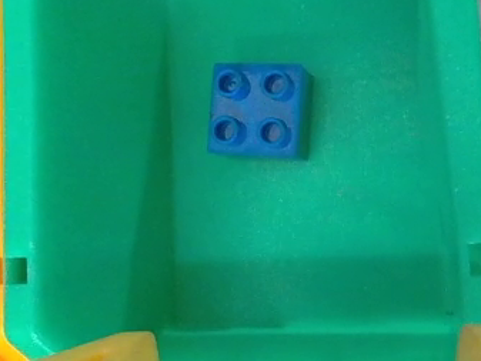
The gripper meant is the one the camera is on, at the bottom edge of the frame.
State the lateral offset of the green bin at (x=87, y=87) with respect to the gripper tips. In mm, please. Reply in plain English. The left/right displacement of the green bin at (x=87, y=87) relative to the tool tip is 64 mm to the left.
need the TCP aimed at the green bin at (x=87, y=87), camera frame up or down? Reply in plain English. To aim directly at the green bin at (x=87, y=87), the end effector must shift, in its own camera frame, up.
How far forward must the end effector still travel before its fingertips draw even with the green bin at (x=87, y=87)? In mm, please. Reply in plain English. The along-axis distance from the fingertips to the green bin at (x=87, y=87) works out to 87 mm.
